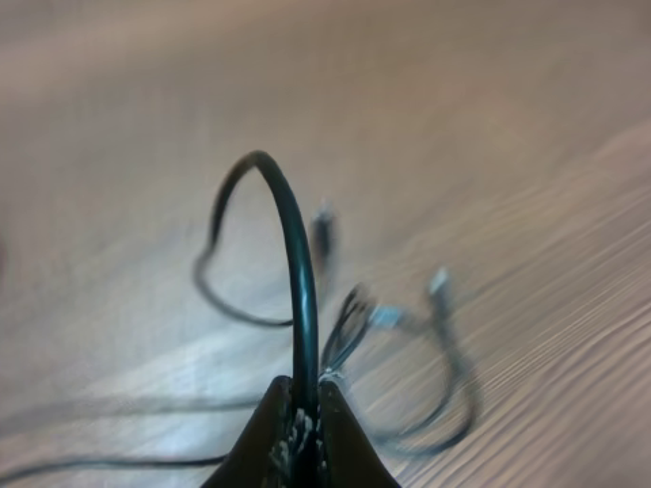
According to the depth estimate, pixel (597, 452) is 39 centimetres from the camera.
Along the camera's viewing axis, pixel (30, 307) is 34 centimetres out.
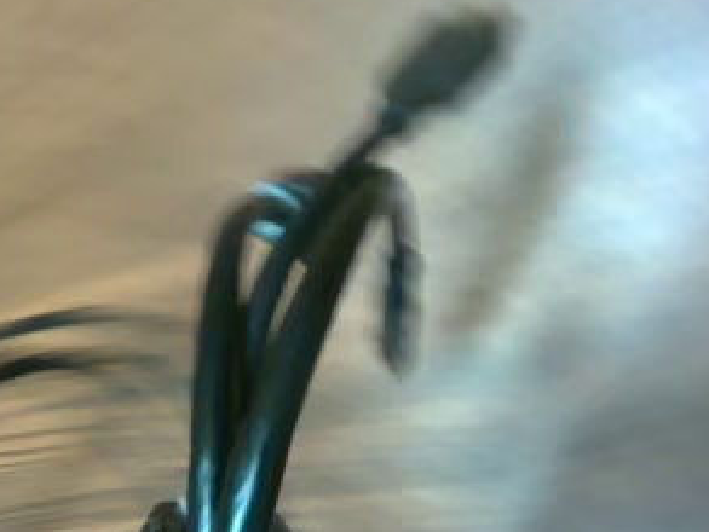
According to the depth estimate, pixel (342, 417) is 24 centimetres from the camera.
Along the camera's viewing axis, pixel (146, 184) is 27 centimetres out.
